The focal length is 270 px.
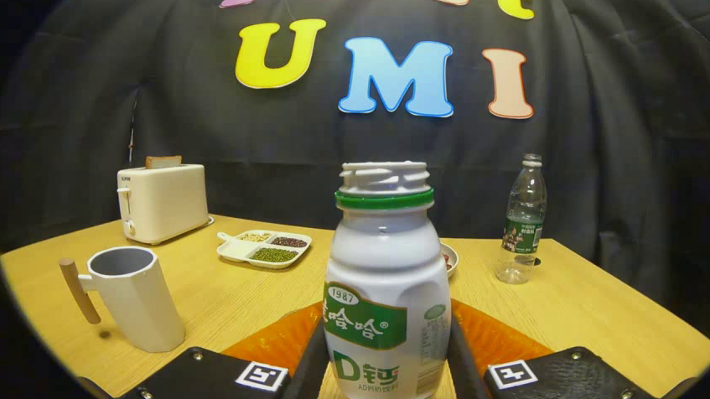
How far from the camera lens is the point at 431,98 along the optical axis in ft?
2.309

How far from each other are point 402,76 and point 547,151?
1.710ft

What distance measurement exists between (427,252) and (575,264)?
508 mm

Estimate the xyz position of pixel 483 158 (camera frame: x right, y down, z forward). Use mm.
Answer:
(362, -136, 713)

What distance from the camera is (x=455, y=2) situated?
2.147ft

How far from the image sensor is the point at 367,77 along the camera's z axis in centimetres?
70.9

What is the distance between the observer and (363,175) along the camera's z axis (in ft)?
0.292

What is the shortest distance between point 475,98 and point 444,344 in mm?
786

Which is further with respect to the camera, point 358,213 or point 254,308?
point 254,308

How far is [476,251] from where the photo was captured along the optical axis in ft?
1.657

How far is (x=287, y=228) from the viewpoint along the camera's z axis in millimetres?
626

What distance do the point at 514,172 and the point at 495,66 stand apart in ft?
1.274

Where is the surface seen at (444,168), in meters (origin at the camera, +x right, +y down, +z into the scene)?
(0.246, -0.097, 0.725)

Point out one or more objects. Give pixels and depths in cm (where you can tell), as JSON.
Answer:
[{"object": "white juice bottle", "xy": [386, 301], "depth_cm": 8.6}, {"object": "small bowl", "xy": [452, 258]}, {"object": "white cup", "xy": [137, 297]}, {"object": "white toaster", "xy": [163, 202], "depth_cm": 42.2}, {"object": "clear water bottle", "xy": [524, 221]}, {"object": "orange coaster", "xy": [271, 341], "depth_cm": 9.7}]

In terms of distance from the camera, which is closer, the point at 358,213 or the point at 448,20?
the point at 358,213

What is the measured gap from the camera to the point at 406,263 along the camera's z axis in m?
0.087

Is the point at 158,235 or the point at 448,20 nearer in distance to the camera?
the point at 158,235

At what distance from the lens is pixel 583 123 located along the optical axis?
0.614m
